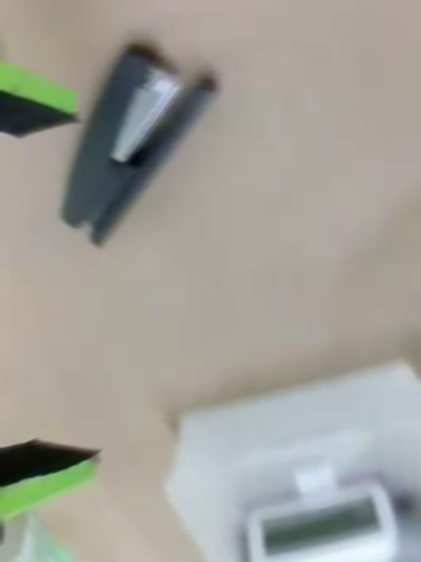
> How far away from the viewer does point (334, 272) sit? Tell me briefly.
39.8 centimetres or so.
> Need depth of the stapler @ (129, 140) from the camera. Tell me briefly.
It's about 31.6 centimetres away.
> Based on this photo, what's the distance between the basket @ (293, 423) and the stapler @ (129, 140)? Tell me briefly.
Straight line: 24.2 centimetres.
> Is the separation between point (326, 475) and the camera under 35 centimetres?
No
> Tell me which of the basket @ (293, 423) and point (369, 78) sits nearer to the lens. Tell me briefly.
point (369, 78)
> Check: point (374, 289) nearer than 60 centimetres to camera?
Yes
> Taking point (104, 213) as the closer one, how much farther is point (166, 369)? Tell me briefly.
About 10.3 centimetres further away.
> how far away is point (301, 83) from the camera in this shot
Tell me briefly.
Close to 32.5 centimetres.
